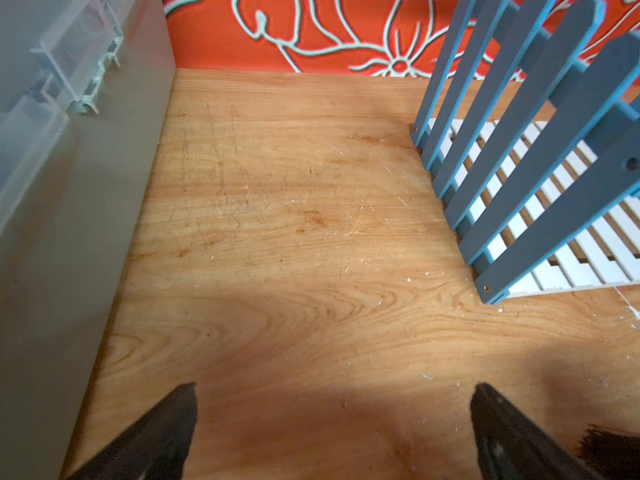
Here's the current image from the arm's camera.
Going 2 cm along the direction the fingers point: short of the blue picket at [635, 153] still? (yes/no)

yes

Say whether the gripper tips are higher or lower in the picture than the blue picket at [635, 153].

Lower

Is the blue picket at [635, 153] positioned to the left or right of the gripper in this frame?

Right!

